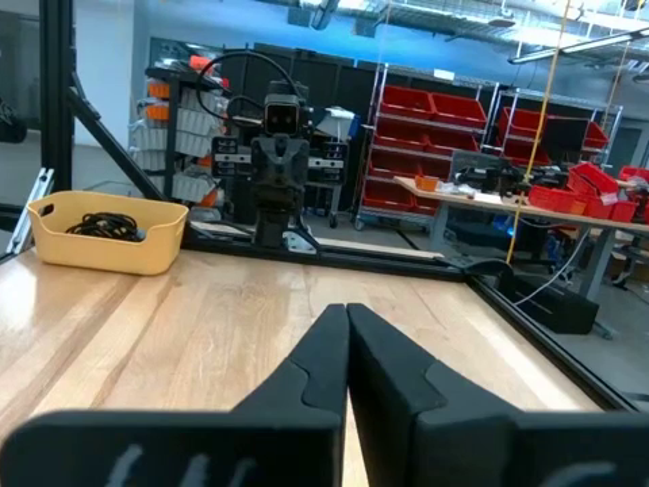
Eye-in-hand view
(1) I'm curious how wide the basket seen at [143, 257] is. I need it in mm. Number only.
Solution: 189
